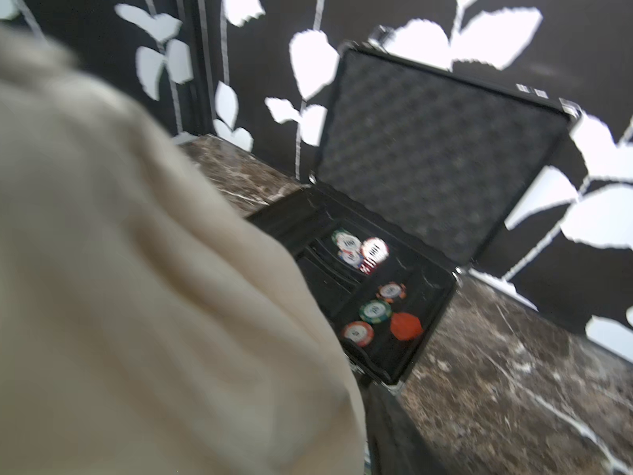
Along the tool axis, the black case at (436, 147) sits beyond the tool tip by 31.0 centimetres.
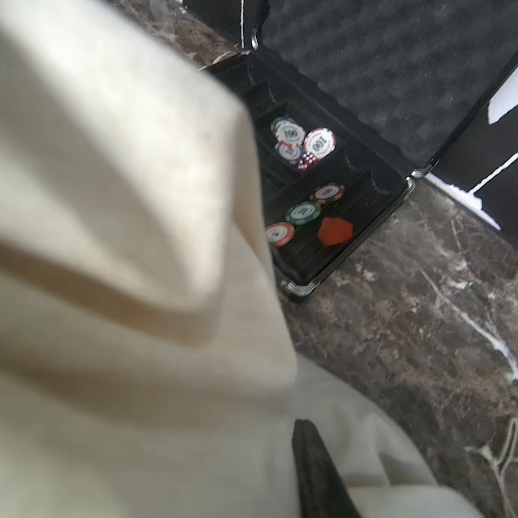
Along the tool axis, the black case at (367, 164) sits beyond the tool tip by 31.4 centimetres.
